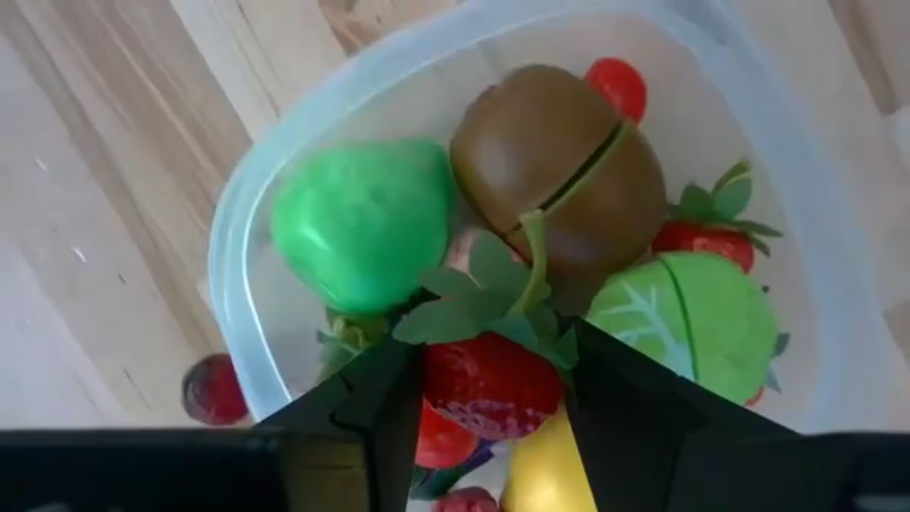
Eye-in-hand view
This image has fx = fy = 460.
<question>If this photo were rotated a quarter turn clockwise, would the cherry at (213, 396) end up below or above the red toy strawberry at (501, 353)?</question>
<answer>above</answer>
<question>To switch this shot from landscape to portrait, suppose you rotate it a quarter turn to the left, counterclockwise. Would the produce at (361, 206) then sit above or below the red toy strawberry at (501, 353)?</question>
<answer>below</answer>
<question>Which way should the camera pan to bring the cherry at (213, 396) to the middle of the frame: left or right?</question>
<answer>left</answer>
